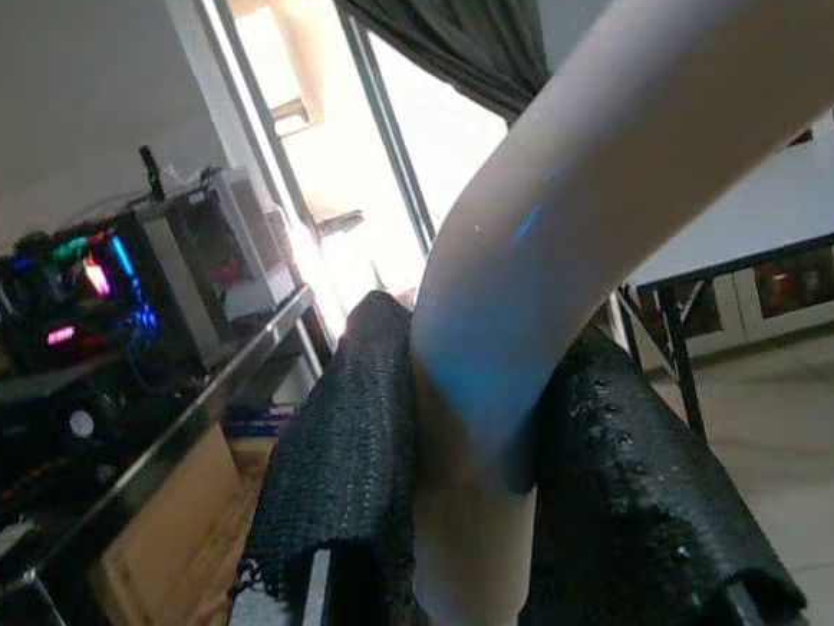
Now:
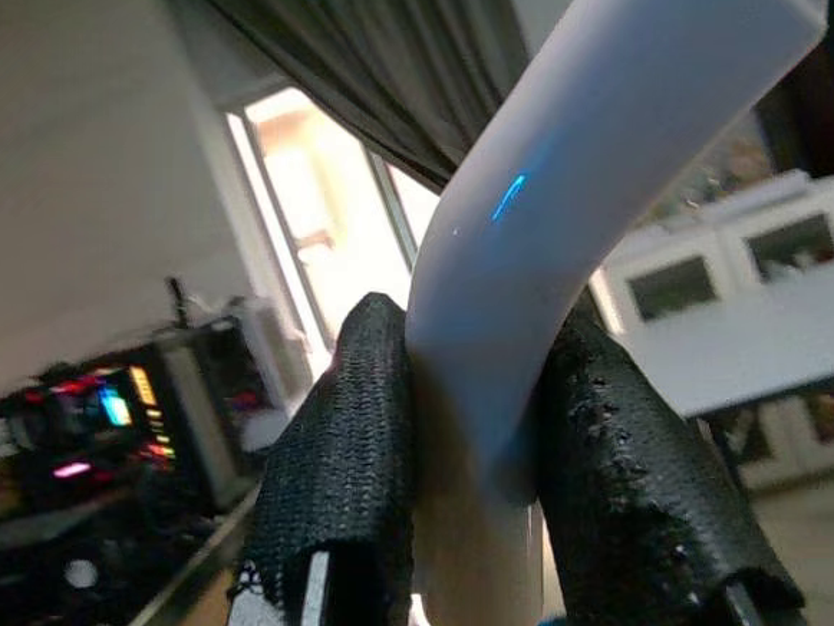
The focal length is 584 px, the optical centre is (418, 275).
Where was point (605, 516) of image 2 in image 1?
on the gripper
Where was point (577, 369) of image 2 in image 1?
on the gripper
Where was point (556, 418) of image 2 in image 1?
on the gripper
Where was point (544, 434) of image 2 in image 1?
on the gripper
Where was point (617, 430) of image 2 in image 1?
on the gripper
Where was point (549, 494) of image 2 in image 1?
on the gripper
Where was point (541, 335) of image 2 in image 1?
on the gripper
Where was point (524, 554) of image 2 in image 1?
on the gripper
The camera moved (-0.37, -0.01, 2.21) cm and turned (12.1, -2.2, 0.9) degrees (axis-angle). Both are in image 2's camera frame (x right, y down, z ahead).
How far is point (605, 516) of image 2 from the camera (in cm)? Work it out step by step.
Same point in image 1: it moves with the camera, so can't triangulate
Depth ≈ 5.6 cm
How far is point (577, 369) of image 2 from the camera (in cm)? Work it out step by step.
Same point in image 1: it moves with the camera, so can't triangulate
Depth ≈ 7.0 cm
